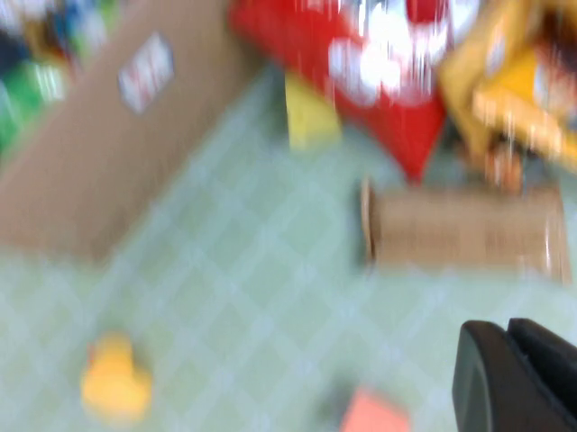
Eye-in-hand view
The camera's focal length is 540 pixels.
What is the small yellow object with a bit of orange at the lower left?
It looks like a toy duck.
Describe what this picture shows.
A blurry view from above shows a pale green surface with a brown cardboard box, red and yellow-orange shiny packets, a brown block-like object and a few small colourful items, with a dark gripper at the lower right.
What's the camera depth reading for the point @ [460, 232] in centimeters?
Roughly 36.0 centimeters.
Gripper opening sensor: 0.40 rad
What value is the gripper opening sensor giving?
The gripper opening sensor reads 0.40 rad.
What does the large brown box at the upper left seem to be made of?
It seems to be made of cardboard.
